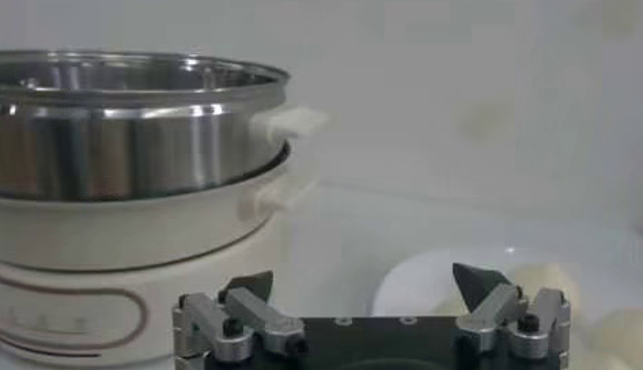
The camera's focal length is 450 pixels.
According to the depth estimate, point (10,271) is 33.2 cm from the camera.
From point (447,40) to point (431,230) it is 28.1 cm.
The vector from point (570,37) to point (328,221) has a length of 42.8 cm.
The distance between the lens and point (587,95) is 62.4 cm.
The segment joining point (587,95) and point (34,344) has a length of 70.3 cm.
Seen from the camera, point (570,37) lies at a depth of 60.5 cm.
